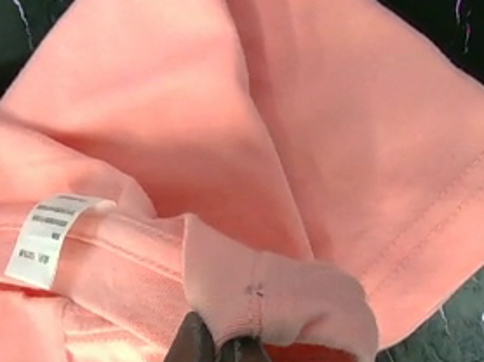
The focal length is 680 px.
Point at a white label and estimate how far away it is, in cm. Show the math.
Pixel: (49, 241)
Edges: (20, 282), (75, 196)
Size in pixels = sqrt((75 - 20)**2 + (282 - 196)**2) = 102 px
Real size ~ 3.2 cm
Distance from the camera = focal length * real size / size in pixels = 680 * 3.2 / 102 = 21.3 cm
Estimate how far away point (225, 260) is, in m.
0.153
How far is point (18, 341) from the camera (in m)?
0.230
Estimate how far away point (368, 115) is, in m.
0.211
